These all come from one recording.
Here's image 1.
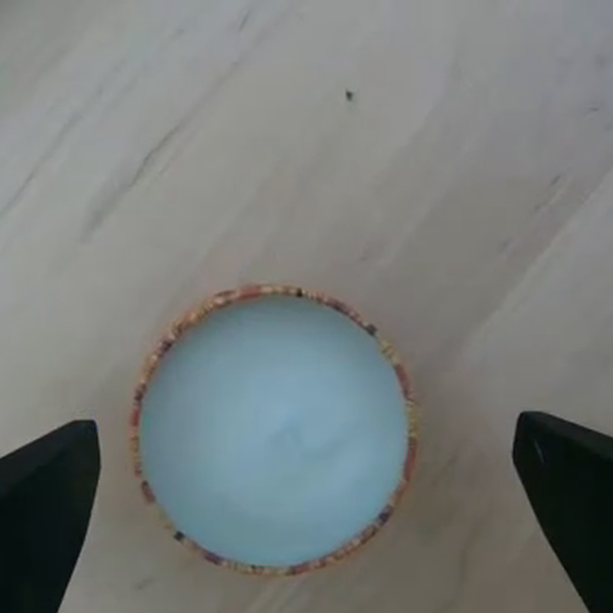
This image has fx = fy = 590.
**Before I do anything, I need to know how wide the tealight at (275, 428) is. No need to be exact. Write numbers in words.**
Two inches

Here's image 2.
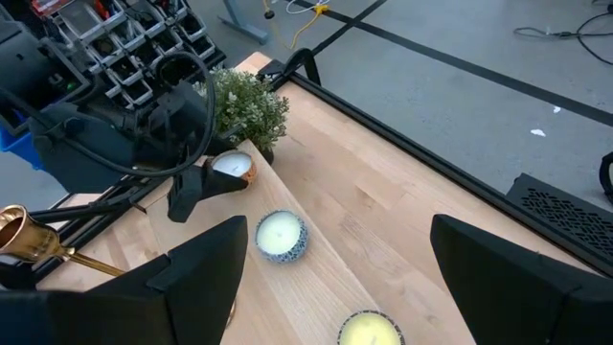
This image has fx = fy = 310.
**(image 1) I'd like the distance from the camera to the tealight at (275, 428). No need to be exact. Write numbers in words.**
Five inches

